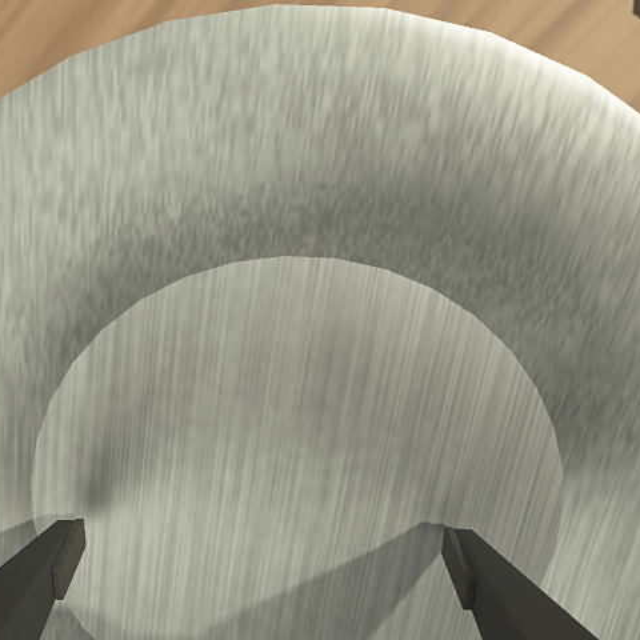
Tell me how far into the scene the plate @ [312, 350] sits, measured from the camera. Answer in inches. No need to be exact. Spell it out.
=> Six inches
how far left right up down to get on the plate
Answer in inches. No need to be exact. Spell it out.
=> Right zero inches and up two inches
